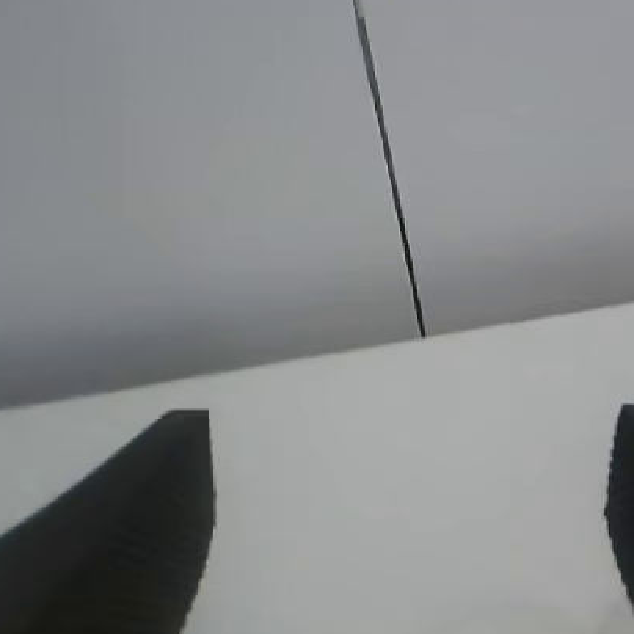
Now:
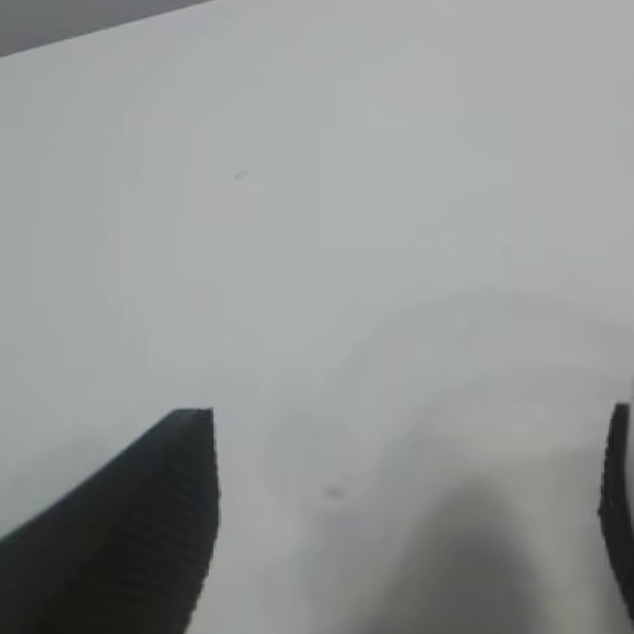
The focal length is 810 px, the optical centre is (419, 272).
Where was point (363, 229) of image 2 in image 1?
[457, 495]
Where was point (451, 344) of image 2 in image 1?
[498, 580]
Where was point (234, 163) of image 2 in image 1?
[384, 436]
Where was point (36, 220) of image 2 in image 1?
[261, 456]
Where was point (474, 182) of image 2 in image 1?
[530, 474]
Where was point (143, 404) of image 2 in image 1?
[316, 588]
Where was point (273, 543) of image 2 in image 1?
out of view
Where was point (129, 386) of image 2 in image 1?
[308, 575]
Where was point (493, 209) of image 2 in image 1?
[538, 494]
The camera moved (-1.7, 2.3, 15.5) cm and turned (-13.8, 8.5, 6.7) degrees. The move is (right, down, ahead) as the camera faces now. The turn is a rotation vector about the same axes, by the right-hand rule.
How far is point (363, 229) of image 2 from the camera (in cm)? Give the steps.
Same point in image 1: (457, 495)
Lens distortion: small
With the camera's turn undone = (457, 495) rotated by (13.8, -8.5, -6.7) degrees = (351, 296)
Parallax in y = 296 - 229 = 67 px
Pixels from centre = 296 - 272 = 24 px
Depth = (focal length × move down - pixels from centre × move ahead) / parallax = (810 × 2.3 - 24 × 15.5) / 67 = (1863 - 372) / 67 = 1491 / 67 = 22.3 cm
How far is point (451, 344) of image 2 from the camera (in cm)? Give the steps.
Same point in image 1: (498, 580)
Lens distortion: small
With the camera's turn undone = (498, 580) rotated by (13.8, -8.5, -6.7) degrees = (398, 367)
Parallax in x = 398 - 451 = -53 px
Pixels from centre = 398 - 419 = -21 px
Depth = (focal length × move right - pixels from centre × move ahead) / parallax = (810 × (-1.7) - (-21) × 15.5) / (-53) = (-1377 - (-325.5)) / (-53) = -1051.5 / (-53) = 19.8 cm
